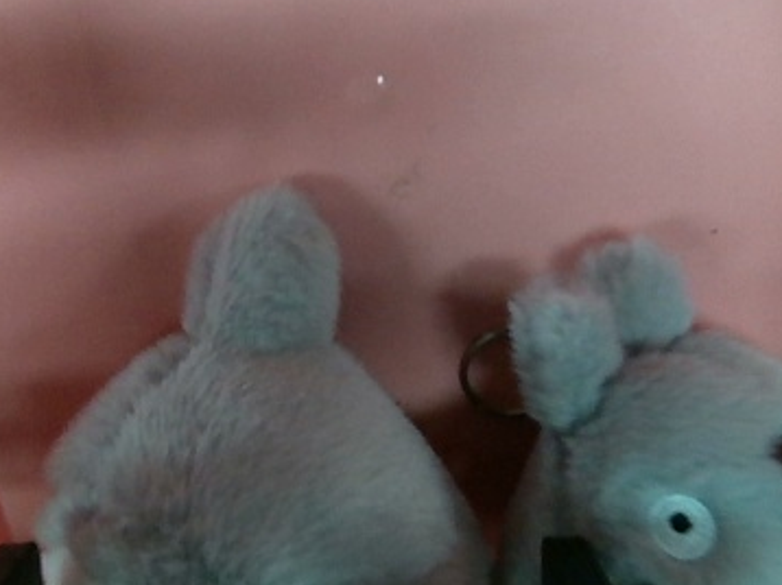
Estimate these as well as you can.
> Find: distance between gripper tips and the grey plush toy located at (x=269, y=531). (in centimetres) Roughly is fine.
About 3 centimetres from the grey plush toy located at (x=269, y=531).
